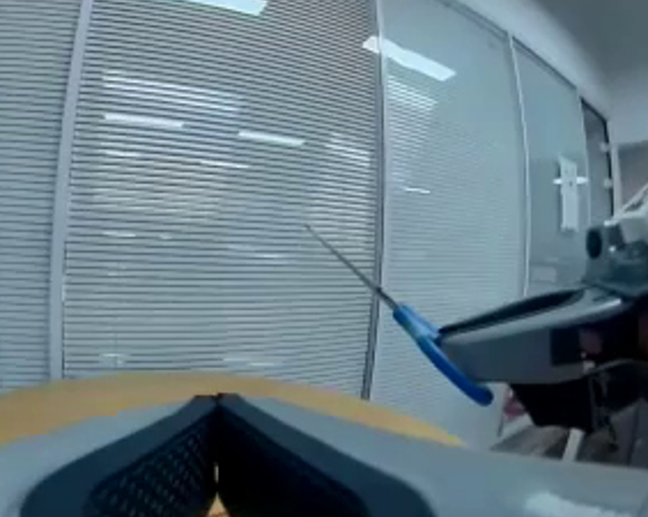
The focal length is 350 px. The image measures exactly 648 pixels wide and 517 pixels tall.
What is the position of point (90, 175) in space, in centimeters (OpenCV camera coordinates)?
(-63.3, -22.6, 78.9)

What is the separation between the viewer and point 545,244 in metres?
2.166

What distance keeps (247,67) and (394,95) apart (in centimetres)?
65.8

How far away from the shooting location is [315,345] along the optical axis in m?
1.244

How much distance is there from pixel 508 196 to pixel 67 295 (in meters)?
2.098

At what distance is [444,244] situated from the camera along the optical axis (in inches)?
62.69

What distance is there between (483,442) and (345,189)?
1.730 metres

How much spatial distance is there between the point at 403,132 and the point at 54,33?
1.334 metres

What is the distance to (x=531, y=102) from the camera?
207.5cm

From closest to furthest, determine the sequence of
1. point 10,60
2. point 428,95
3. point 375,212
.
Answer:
point 10,60 < point 375,212 < point 428,95

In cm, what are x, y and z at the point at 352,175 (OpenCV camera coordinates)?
(11.2, -30.3, 128.5)

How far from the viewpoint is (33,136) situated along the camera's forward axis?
0.692 m

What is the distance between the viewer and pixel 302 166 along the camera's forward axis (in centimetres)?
116.3

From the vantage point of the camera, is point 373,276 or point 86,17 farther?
point 373,276

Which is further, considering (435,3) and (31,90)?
(435,3)

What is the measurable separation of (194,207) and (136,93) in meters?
0.392

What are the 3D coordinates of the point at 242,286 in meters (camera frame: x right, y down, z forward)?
(-0.253, 0.090, 1.072)

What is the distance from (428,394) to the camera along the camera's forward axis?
160.9 centimetres

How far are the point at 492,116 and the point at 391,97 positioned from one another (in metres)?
0.776

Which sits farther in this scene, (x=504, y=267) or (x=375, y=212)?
(x=504, y=267)

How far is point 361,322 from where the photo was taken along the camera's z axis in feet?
4.438

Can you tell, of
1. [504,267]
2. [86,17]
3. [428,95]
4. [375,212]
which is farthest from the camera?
[504,267]

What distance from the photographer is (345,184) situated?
1268 millimetres
